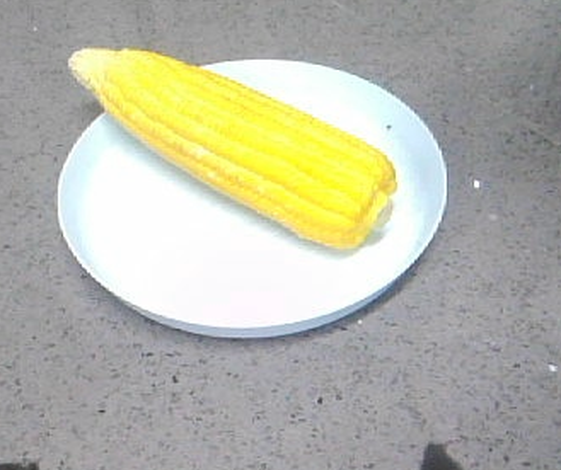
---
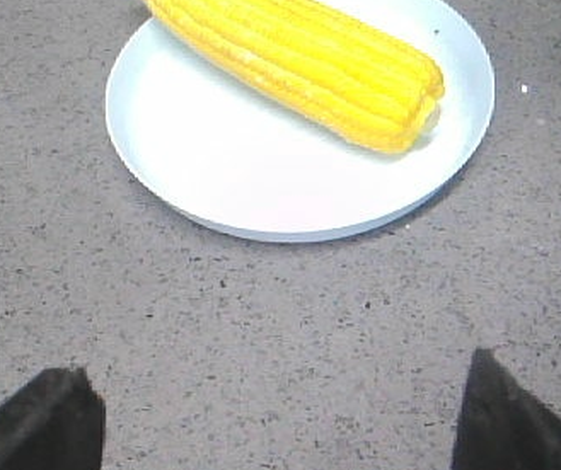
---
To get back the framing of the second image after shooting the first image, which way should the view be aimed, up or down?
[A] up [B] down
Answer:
[B] down
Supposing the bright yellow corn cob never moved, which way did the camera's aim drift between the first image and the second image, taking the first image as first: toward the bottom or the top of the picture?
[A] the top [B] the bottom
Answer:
[B] the bottom
